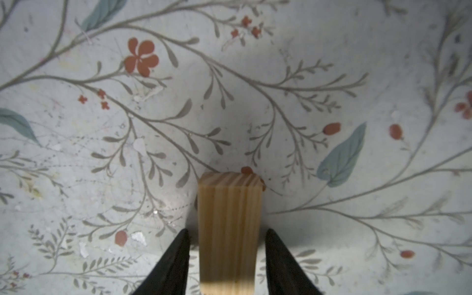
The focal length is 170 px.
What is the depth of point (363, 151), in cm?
8.3
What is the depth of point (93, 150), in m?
0.086
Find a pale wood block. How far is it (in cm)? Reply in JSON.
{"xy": [230, 192], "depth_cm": 7.3}
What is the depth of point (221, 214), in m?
0.076
